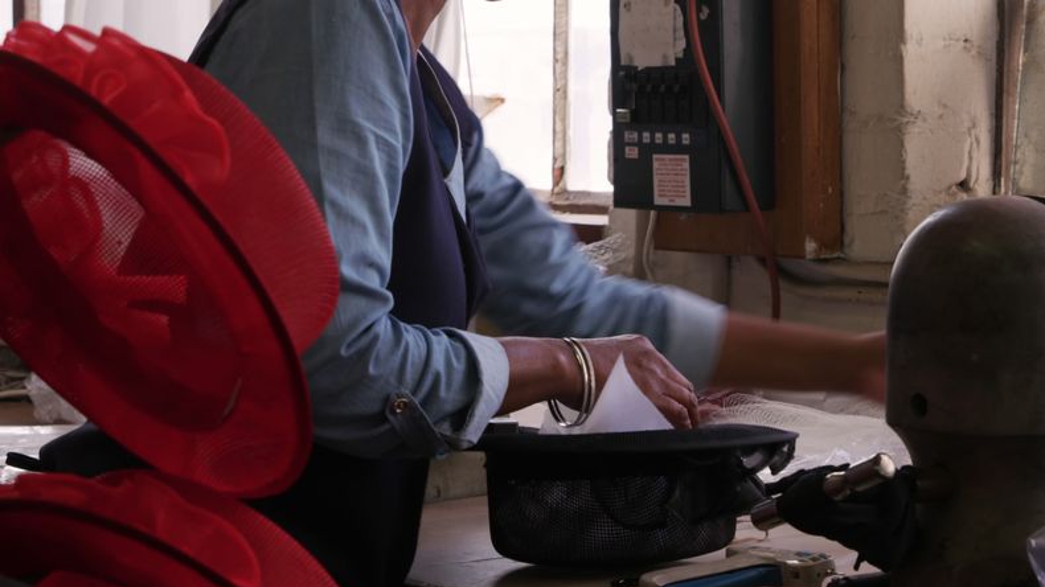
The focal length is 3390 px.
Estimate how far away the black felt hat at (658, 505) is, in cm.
294.3
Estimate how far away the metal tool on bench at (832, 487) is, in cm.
269.7
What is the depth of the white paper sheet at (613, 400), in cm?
297.4
